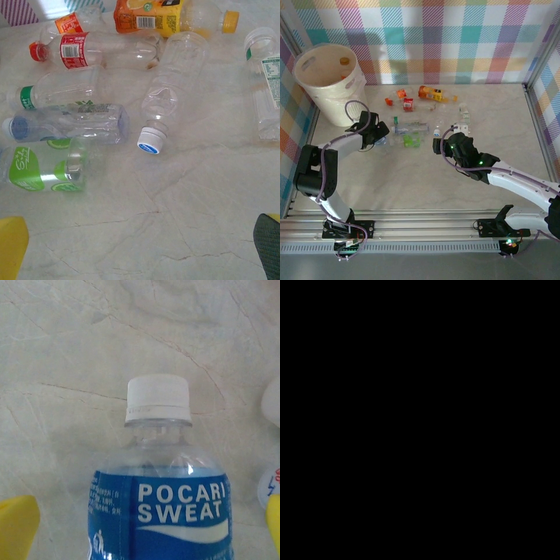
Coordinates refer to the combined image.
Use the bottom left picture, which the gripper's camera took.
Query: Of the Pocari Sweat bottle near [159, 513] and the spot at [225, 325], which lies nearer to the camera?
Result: The Pocari Sweat bottle near [159, 513], by the look of it.
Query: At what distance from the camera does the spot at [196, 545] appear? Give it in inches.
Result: Looks like 3.0 in.
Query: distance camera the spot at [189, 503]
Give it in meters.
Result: Somewhere near 0.078 m.
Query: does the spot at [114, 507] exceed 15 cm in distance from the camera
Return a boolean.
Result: false
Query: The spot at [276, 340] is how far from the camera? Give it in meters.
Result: That's 0.175 m.
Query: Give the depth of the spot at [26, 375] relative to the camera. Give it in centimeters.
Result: It's roughly 12.8 cm from the lens.
